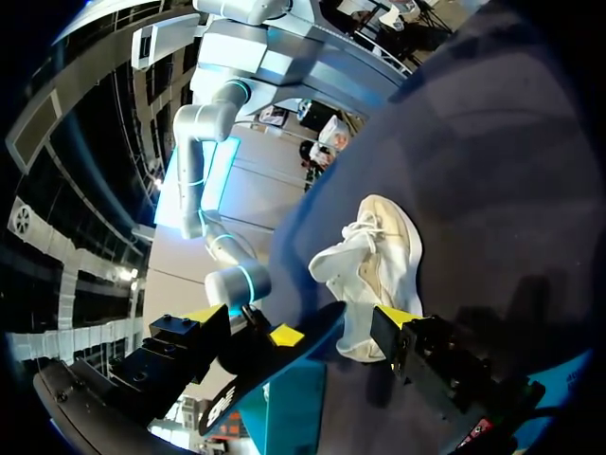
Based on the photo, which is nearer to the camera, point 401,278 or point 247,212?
point 401,278

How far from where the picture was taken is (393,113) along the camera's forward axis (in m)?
0.403

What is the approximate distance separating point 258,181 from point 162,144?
4.570 metres

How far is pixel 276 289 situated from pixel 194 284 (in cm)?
155.8

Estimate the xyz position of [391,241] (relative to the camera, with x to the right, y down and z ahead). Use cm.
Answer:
(13.4, 1.3, 27.7)

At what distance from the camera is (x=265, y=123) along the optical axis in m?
2.865

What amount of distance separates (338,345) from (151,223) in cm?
672.7

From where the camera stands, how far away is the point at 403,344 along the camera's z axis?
0.065 meters

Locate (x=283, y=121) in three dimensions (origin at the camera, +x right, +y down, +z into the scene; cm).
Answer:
(-28.0, -176.2, 284.6)

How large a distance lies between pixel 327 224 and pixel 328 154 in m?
2.245

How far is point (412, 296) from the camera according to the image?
0.247 m

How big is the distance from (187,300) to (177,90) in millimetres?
6040

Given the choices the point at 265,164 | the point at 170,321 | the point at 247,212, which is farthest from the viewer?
the point at 265,164

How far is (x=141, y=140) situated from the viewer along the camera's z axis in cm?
380.6

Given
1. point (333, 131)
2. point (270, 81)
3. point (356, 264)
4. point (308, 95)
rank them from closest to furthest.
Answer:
point (356, 264) → point (270, 81) → point (308, 95) → point (333, 131)

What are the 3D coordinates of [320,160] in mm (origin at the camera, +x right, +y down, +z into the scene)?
(264, -975, 2602)

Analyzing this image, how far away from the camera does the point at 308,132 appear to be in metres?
2.756

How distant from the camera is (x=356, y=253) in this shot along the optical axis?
0.851 ft

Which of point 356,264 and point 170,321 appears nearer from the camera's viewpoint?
point 170,321

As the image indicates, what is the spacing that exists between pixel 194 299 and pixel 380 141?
2.283 m

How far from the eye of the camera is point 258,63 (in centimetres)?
45.4

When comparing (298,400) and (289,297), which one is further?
(289,297)

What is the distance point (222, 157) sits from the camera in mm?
1796
